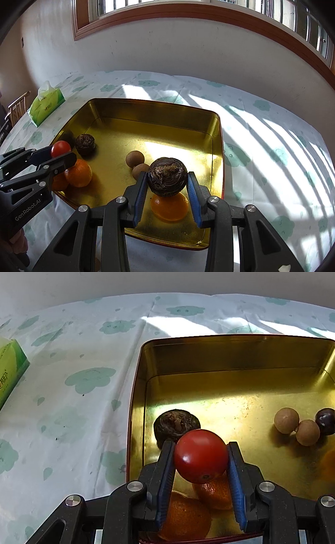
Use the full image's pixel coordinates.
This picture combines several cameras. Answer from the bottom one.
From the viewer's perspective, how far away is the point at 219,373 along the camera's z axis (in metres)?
0.229

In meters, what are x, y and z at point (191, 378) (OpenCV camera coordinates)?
(0.026, -0.033, 0.227)

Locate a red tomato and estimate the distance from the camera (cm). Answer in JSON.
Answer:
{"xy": [201, 455], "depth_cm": 10.1}

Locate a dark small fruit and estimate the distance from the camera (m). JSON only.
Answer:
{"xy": [324, 420], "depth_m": 0.152}

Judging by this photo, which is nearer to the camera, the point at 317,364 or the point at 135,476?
the point at 135,476

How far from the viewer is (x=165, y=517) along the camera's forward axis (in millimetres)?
78

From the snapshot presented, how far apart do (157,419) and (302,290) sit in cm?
57.0

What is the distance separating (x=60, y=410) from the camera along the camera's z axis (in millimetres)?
217

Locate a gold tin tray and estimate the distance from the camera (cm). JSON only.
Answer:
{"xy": [232, 353], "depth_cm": 21.0}

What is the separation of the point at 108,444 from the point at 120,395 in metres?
0.061

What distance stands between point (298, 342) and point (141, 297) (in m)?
0.325

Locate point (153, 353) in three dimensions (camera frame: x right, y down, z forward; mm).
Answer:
(-15, -54, 205)

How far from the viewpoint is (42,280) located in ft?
1.633

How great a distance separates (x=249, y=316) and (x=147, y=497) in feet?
1.126

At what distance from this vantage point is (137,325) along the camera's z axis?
31.9 cm

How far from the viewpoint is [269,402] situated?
0.645 ft

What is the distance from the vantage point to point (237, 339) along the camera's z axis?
0.644ft

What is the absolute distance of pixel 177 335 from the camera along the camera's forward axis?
0.289 meters

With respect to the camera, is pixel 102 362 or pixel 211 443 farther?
pixel 102 362

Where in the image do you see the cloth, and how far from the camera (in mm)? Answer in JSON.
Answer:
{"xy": [64, 401], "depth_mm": 225}

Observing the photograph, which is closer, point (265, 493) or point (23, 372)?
point (265, 493)
